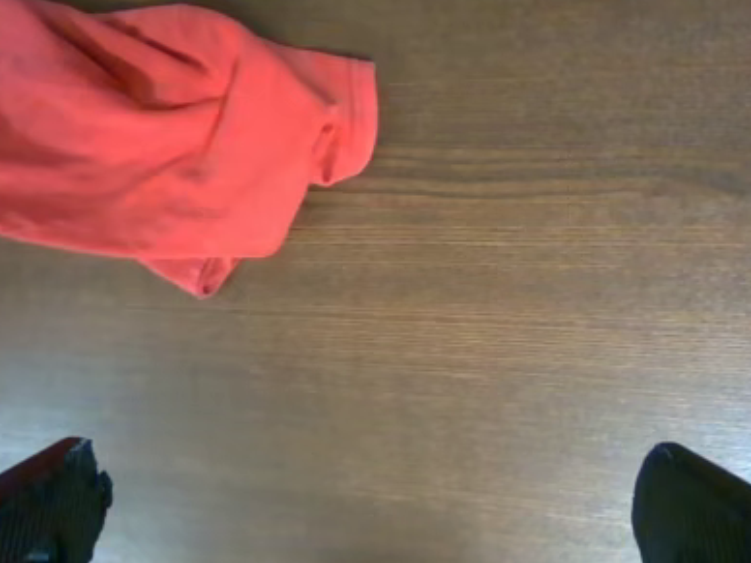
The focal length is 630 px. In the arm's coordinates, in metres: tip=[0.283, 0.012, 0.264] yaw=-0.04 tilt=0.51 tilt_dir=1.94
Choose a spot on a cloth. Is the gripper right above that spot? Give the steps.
Cloth: pixel (126, 132)
Going straight down, the gripper lands at: (473, 324)
Offset right in the picture ≈ -0.216 m
Offset up in the picture ≈ 0.115 m
Picture right, in the arm's axes = (cos(yaw), sin(yaw)) = (cos(-0.04), sin(-0.04)) = (0.999, -0.040)
Picture up, in the arm's axes = (-sin(yaw), cos(yaw)) = (0.040, 0.999)
Move = offset right · picture right + offset up · picture up = -0.216 · (0.999, -0.040) + 0.115 · (0.040, 0.999) = (-0.211, 0.124) m
Target = tip + move = (0.283, 0.012) + (-0.211, 0.124) = (0.072, 0.136) m
Distance to move = √((-0.211)² + 0.124²) = 0.245 m
Lined up (within 0.02 m)? 0.245 ≥ 0.02, so no
